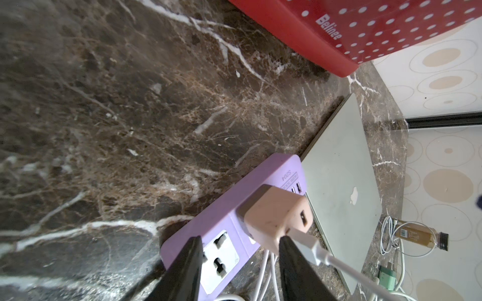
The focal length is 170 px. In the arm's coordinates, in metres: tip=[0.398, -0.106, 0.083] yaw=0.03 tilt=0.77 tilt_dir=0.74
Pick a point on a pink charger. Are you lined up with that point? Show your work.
Pink charger: at (274, 216)
Going straight down, the gripper lands at: (195, 212)
Offset right in the image ≈ 0.035 m
Offset up in the image ≈ 0.006 m, ignoring height (the point only appears below the landing spot because of the viewpoint)
Image right, in the arm's axes = (cos(yaw), sin(yaw)) = (cos(0.03), sin(0.03)) = (1.000, 0.030)
Image up, in the arm's axes = (-sin(yaw), cos(yaw)) = (-0.030, 1.000)
Move = offset right * image right + offset up * image up = 0.035 * (1.000, 0.030) + 0.006 * (-0.030, 1.000) = (0.035, 0.007) m
New position = tip + move = (0.398, -0.106) + (0.035, 0.007) = (0.433, -0.099) m
Distance to move = sqrt(0.035^2 + 0.007^2) = 0.036 m
Lined up (within 0.02 m)? 0.036 >= 0.02, so no
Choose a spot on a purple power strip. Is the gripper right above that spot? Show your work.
Purple power strip: at (229, 198)
Going straight down, the gripper lands at: (195, 212)
Offset right in the image ≈ 0.028 m
Offset up in the image ≈ 0.009 m
Image right, in the arm's axes = (cos(yaw), sin(yaw)) = (cos(0.03), sin(0.03)) = (1.000, 0.030)
Image up, in the arm's axes = (-sin(yaw), cos(yaw)) = (-0.030, 1.000)
Move = offset right * image right + offset up * image up = 0.028 * (1.000, 0.030) + 0.009 * (-0.030, 1.000) = (0.028, 0.010) m
New position = tip + move = (0.398, -0.106) + (0.028, 0.010) = (0.426, -0.096) m
Distance to move = sqrt(0.028^2 + 0.010^2) = 0.030 m
Lined up (within 0.02 m)? 0.030 >= 0.02, so no
